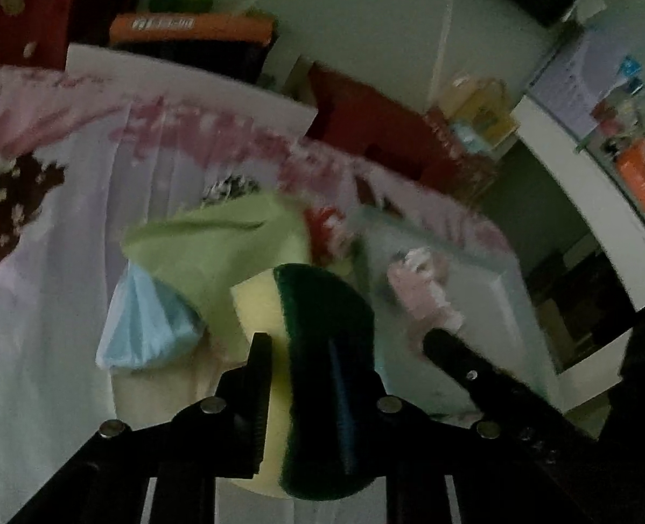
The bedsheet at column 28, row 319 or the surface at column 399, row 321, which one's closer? the bedsheet at column 28, row 319
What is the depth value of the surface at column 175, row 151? 32 centimetres
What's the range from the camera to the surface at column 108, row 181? 25 centimetres
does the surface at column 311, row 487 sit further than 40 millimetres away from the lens yes
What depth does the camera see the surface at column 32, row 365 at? 14 centimetres
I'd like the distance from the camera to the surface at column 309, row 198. 39 centimetres
